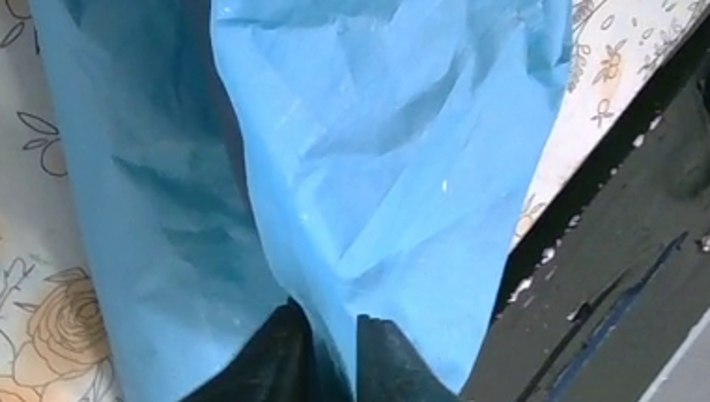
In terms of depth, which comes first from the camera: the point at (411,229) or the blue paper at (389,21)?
the blue paper at (389,21)
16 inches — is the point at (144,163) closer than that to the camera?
yes
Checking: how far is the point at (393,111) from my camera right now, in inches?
about 6.6 inches
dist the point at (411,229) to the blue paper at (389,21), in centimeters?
about 5.1 centimeters
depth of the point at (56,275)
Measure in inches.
about 7.8 inches
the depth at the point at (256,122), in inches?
about 6.0 inches
